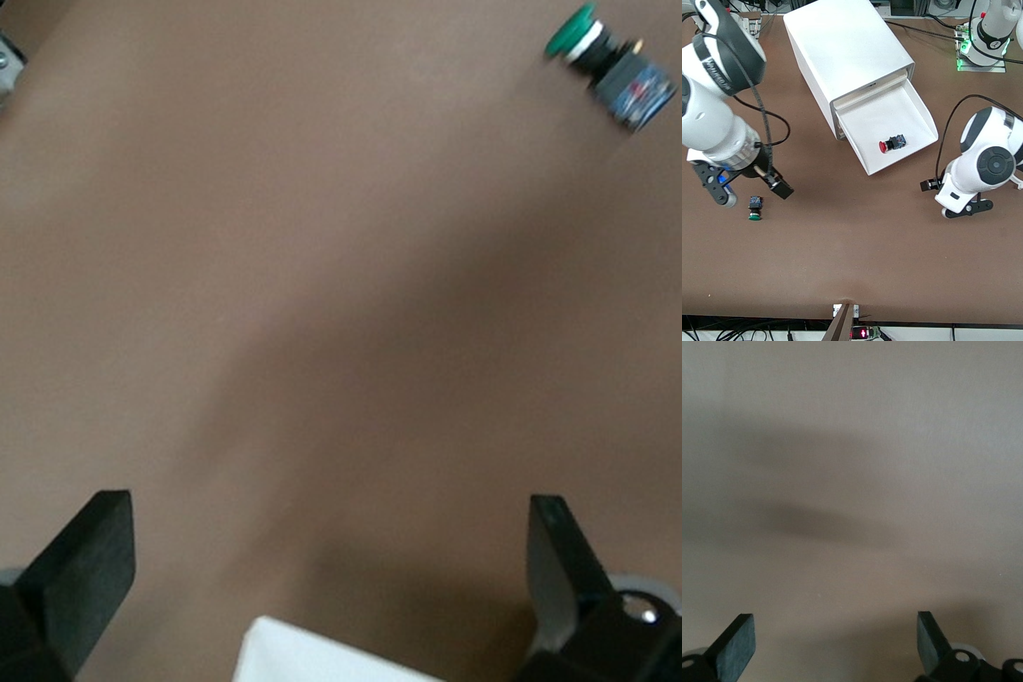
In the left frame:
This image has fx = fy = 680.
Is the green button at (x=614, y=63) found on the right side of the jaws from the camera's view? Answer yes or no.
yes
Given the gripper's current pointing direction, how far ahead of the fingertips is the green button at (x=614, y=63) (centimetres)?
26.7 centimetres
